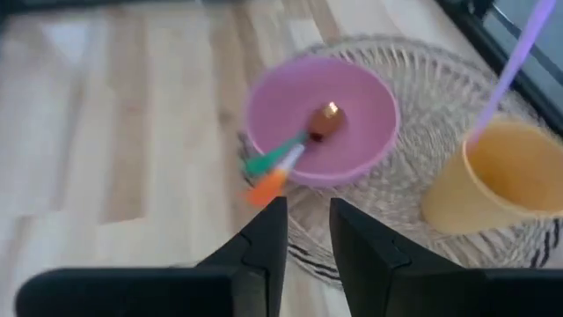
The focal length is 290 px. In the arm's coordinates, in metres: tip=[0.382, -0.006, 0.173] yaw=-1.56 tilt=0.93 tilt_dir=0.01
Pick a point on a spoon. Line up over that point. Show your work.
Spoon: pixel (327, 118)
Going straight down, the gripper lands at: (293, 285)
Gap right in the image ≈ 0.040 m
Gap up in the image ≈ 0.173 m
Image right, in the arm's axes = (cos(yaw), sin(yaw)) = (cos(-1.56), sin(-1.56)) = (0.011, -1.000)
Image up, in the arm's axes = (-sin(yaw), cos(yaw)) = (1.000, 0.011)
Move = gap right × image right + gap up × image up = 0.040 × (0.011, -1.000) + 0.173 × (1.000, 0.011) = (0.173, -0.038) m
Goal = tip + move = (0.382, -0.006) + (0.173, -0.038) = (0.555, -0.044) m
Distance to move = √(0.173² + (-0.038)²) = 0.177 m
Lined up before the move (within 0.02 m)? 0.177 ≥ 0.02, so no
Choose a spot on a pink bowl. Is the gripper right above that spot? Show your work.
Pink bowl: pixel (311, 82)
Going straight down, the gripper lands at: (293, 285)
Gap right in the image ≈ 0.021 m
Gap up in the image ≈ 0.210 m
Image right, in the arm's axes = (cos(yaw), sin(yaw)) = (cos(-1.56), sin(-1.56)) = (0.011, -1.000)
Image up, in the arm's axes = (-sin(yaw), cos(yaw)) = (1.000, 0.011)
Move = gap right × image right + gap up × image up = 0.021 × (0.011, -1.000) + 0.210 × (1.000, 0.011) = (0.210, -0.019) m
Goal = tip + move = (0.382, -0.006) + (0.210, -0.019) = (0.592, -0.025) m
Distance to move = √(0.210² + (-0.019)²) = 0.211 m
Lined up (within 0.02 m)? 0.211 ≥ 0.02, so no
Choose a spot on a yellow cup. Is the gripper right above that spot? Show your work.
Yellow cup: pixel (497, 185)
Going straight down, the gripper lands at: (293, 285)
Gap right in the image ≈ 0.185 m
Gap up in the image ≈ 0.076 m
Image right, in the arm's axes = (cos(yaw), sin(yaw)) = (cos(-1.56), sin(-1.56)) = (0.011, -1.000)
Image up, in the arm's axes = (-sin(yaw), cos(yaw)) = (1.000, 0.011)
Move = gap right × image right + gap up × image up = 0.185 × (0.011, -1.000) + 0.076 × (1.000, 0.011) = (0.078, -0.184) m
Goal = tip + move = (0.382, -0.006) + (0.078, -0.184) = (0.460, -0.190) m
Distance to move = √(0.078² + (-0.184)²) = 0.200 m
Lined up (within 0.02 m)? 0.200 ≥ 0.02, so no
